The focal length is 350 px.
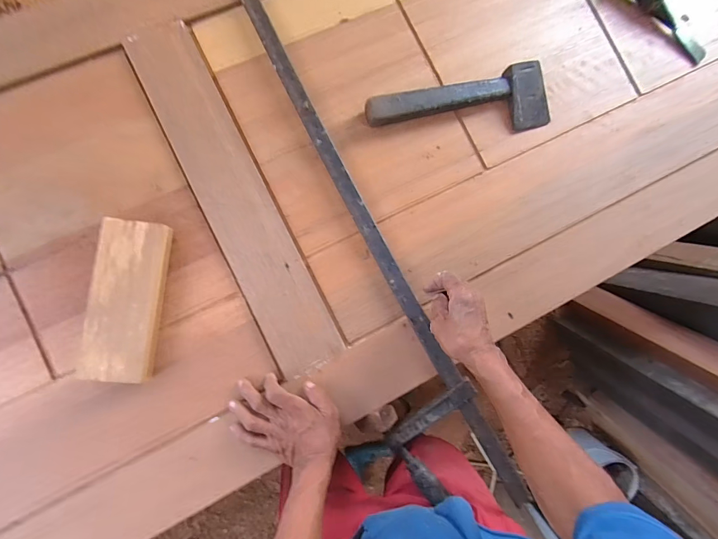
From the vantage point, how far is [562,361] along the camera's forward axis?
126.5 cm

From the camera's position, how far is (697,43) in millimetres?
657

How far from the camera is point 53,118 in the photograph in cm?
55.0

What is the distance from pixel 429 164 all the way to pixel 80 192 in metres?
0.561

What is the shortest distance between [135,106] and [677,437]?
60.04 inches

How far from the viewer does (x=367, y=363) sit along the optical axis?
57.0 centimetres

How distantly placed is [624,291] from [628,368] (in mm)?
249

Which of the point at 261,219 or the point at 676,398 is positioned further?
the point at 676,398

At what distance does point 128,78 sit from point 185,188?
7.96 inches

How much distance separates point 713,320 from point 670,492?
579mm

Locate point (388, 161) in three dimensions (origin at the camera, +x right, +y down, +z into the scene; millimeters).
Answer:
(51, -184, 605)

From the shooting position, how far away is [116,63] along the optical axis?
0.569m

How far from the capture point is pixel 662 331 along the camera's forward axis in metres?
1.015

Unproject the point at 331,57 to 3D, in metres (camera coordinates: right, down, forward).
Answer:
(-0.048, -0.361, 0.604)

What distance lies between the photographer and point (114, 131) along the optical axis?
0.557m

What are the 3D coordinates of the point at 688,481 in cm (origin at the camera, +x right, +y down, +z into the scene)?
(96.4, 61.8, 103.2)

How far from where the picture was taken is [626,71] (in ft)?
2.157

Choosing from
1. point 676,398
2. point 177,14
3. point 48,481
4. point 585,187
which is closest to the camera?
point 48,481

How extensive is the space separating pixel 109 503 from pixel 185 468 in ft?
0.383

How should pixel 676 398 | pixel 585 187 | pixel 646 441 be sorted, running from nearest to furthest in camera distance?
1. pixel 585 187
2. pixel 676 398
3. pixel 646 441

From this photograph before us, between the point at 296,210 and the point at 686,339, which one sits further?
the point at 686,339

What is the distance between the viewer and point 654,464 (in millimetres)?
1126
